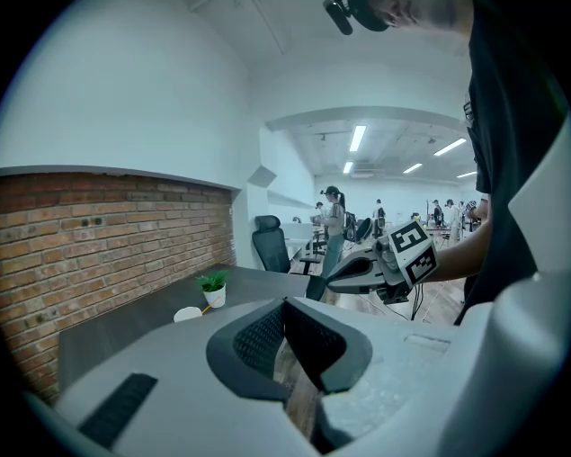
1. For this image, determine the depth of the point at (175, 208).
Its depth is about 76 centimetres.
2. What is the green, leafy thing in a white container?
A potted plant
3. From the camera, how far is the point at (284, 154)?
Looks like 244 centimetres.
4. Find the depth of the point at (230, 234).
Around 129 centimetres.
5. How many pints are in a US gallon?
Eight pints
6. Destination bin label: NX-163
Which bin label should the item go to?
NX-163
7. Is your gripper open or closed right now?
My gripper is open, with a gap between its two dark jaws.
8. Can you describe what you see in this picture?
A gripper reaches toward a dark tabletop with a small potted plant beside a brick wall, while a person holds another gripper on the right and people stand in a bright room behind.
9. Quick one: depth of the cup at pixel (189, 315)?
Around 38 centimetres.
